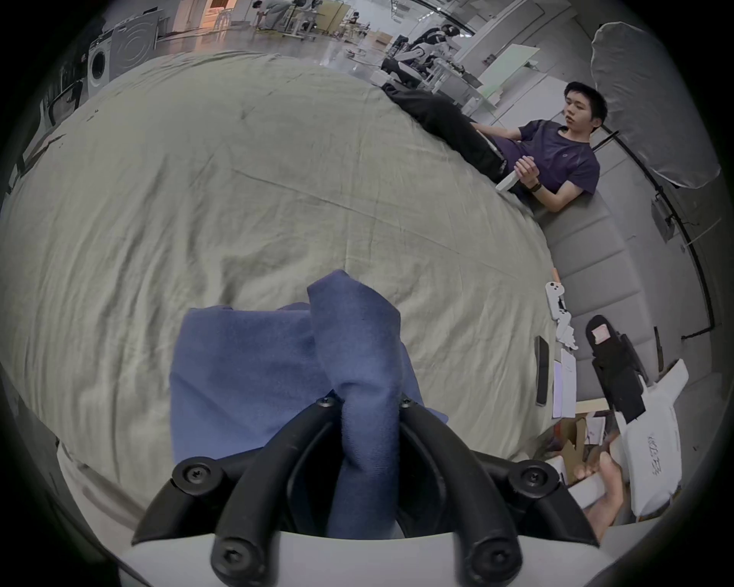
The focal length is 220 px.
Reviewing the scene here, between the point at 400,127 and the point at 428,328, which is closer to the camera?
the point at 428,328

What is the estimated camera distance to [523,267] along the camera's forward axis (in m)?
0.48

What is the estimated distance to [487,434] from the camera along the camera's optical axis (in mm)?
251

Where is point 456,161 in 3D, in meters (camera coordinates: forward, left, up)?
(0.526, -0.258, 0.387)

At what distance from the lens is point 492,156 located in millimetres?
585

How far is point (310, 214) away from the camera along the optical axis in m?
0.23

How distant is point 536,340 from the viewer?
40.5 centimetres

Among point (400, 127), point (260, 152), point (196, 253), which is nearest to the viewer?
point (196, 253)

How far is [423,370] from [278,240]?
212 mm

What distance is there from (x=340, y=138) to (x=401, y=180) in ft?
0.44

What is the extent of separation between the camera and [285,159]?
0.803ft

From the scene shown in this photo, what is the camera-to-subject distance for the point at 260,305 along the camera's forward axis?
0.18 meters

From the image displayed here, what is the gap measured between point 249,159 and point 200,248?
0.465ft

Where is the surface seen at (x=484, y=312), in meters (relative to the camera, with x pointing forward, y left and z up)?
(0.327, -0.193, -0.030)

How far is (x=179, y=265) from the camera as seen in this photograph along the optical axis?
0.494 feet

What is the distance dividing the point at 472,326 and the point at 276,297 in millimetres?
270

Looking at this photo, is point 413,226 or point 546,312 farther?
point 546,312

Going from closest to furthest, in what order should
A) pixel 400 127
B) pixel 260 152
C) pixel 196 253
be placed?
pixel 196 253
pixel 260 152
pixel 400 127

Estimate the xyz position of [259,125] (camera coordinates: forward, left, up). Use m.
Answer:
(0.245, 0.169, 0.265)

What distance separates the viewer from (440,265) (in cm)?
30.9

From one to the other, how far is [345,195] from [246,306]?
188 mm

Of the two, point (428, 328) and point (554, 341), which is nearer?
point (428, 328)

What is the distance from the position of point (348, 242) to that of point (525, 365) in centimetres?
41.1
